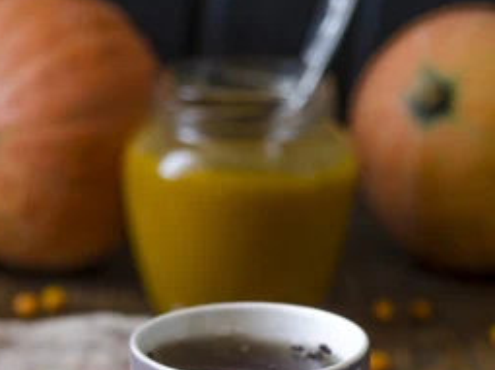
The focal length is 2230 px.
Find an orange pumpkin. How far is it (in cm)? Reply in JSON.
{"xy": [32, 123], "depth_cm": 114.5}
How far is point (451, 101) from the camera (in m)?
1.137
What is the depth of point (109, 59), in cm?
116.3
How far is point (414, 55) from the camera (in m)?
1.165
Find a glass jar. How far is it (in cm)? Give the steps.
Location: (237, 186)
Edge pixels: (228, 301), (245, 61)
Apparent span = sqrt((245 - 228)^2 + (301 - 61)^2) = 241 px
Actual span: about 11.5 cm
Distance = focal length * actual span / apparent span = 2230 * 11.5 / 241 = 106.4 cm
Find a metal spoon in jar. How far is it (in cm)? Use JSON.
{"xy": [317, 51], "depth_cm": 114.3}
